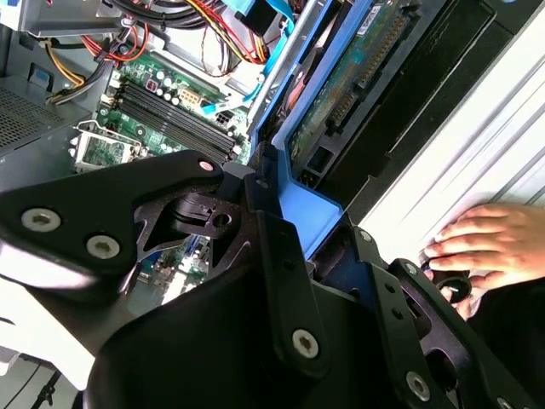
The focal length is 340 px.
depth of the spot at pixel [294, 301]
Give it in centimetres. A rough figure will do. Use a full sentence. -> Looking through the camera, the spot at pixel [294, 301] is about 7 cm away.
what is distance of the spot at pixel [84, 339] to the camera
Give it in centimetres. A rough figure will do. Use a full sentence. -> From the viewpoint of this photo, the spot at pixel [84, 339] is 6 cm away.
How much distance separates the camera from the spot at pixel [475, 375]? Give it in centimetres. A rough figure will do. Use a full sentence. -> In camera coordinates, the spot at pixel [475, 375] has a depth of 8 cm.
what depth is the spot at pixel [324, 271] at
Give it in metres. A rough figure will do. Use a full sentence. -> The camera sees the spot at pixel [324, 271] at a depth of 0.13 m.
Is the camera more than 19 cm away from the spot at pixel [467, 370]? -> No
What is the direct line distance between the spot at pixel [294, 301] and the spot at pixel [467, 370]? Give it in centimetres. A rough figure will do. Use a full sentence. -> A string stretched from the spot at pixel [294, 301] to the spot at pixel [467, 370] would measure 5 cm.
